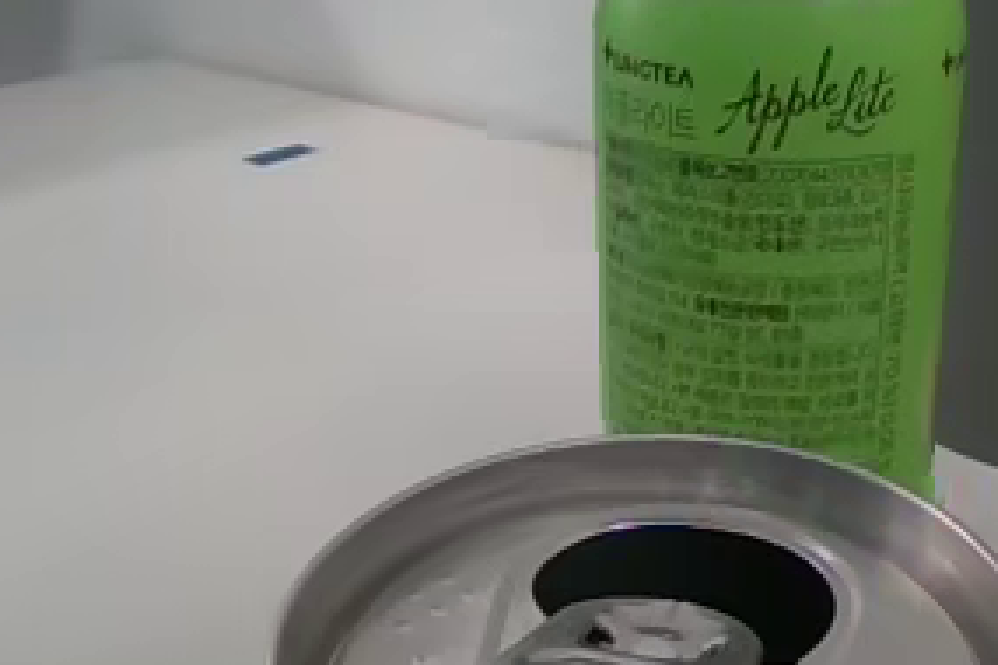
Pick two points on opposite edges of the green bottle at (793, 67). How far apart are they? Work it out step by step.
Actual span ≈ 5.8 cm
Edges: (597, 54), (960, 79)
Span in the image = √((960 − 597)² + (79 − 54)²) = 364 px
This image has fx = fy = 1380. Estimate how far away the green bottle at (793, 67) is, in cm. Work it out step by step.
Distance from the camera = focal length × actual span / span in the image = 1380 × 5.8 / 364 = 22.0 cm
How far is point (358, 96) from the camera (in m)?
0.817
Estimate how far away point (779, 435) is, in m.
0.231
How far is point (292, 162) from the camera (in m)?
0.697
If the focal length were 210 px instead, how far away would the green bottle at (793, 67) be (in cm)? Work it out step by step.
Distance from the camera = focal length × actual span / span in the image = 210 × 5.8 / 364 = 3.3 cm
